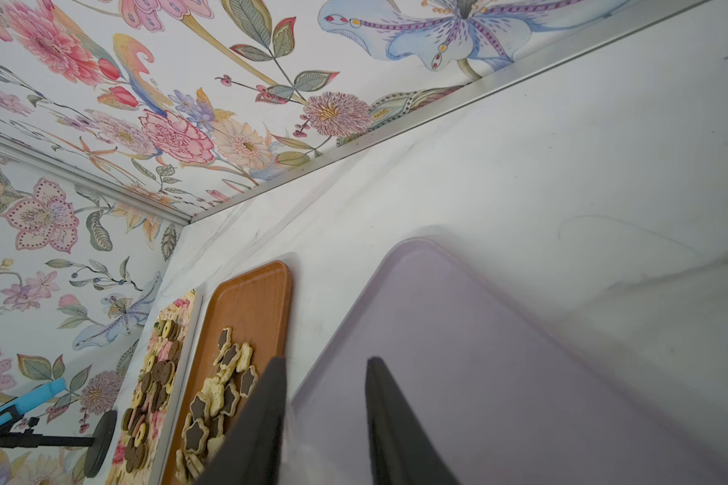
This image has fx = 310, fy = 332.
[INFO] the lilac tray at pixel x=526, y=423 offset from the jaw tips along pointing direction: 1.2 in
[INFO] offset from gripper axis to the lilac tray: Right: 4.0 in and down: 2.9 in
